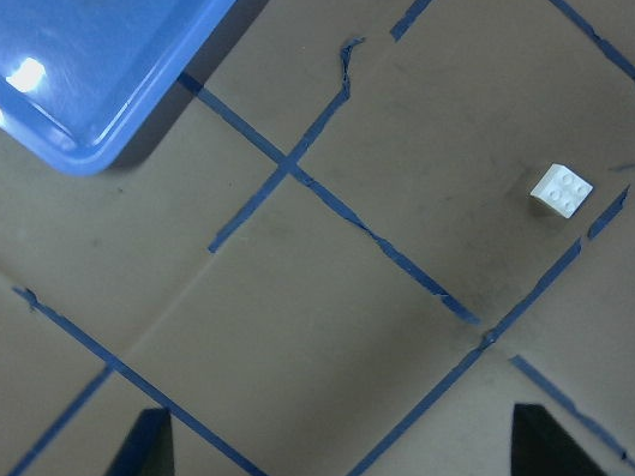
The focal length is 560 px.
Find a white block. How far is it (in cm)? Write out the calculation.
Position in the image: (563, 191)
Endpoints: (543, 177), (580, 204)
Size in the image = sqrt((580 - 543)**2 + (204 - 177)**2) = 46 px
Physical size ~ 3.6 cm
Depth = focal length * physical size / size in the image = 560 * 3.6 / 46 = 43.8 cm
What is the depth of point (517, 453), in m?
0.141
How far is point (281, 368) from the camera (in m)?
0.499
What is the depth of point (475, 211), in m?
0.471
